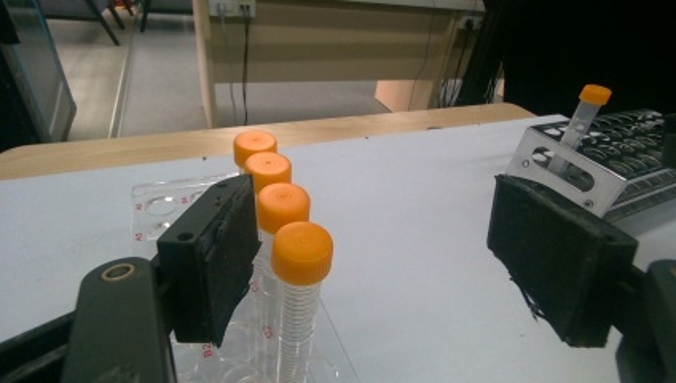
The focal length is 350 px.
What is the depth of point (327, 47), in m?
1.530
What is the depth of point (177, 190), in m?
0.209
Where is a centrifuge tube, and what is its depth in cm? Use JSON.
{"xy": [303, 243], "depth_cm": 11.7}
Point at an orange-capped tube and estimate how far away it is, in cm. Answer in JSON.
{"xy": [254, 141], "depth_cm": 16.7}
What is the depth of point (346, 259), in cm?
27.8
